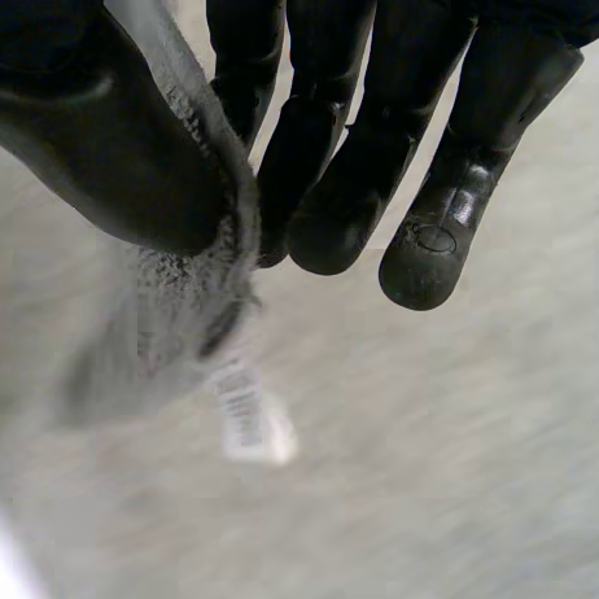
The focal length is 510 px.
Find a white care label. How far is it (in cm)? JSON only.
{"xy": [257, 433], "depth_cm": 58.5}
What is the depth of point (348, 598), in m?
0.567
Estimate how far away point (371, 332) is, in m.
0.591
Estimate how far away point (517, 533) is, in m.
0.569
